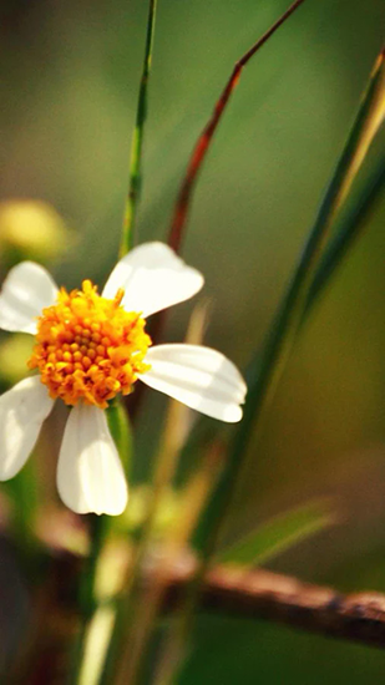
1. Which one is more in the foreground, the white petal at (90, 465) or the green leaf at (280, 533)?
the white petal
